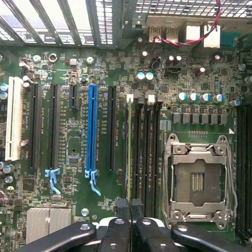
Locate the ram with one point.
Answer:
[129, 152]

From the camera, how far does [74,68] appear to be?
0.747 ft

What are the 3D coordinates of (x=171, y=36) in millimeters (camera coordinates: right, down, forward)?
(48, -94, 220)

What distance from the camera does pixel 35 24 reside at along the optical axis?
182mm

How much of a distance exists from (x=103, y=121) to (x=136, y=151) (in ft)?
0.160

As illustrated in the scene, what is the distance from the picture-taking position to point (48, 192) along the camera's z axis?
0.219 meters

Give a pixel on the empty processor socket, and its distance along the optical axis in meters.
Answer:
[197,181], 0.228 meters

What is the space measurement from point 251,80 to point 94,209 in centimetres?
22.2

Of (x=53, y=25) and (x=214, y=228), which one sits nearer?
(x=53, y=25)

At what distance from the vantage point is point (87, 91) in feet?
0.746

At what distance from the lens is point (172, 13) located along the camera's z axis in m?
0.198

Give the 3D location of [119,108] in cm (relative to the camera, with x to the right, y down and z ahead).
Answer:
(-0.7, -1.9, 22.8)

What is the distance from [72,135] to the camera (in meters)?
0.224

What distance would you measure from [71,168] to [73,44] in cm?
13.4

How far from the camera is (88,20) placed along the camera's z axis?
0.568 feet

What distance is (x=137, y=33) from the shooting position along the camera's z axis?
0.744 ft

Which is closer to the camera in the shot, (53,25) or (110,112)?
(53,25)

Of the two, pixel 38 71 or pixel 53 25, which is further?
pixel 38 71

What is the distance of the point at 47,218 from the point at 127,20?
0.220 meters
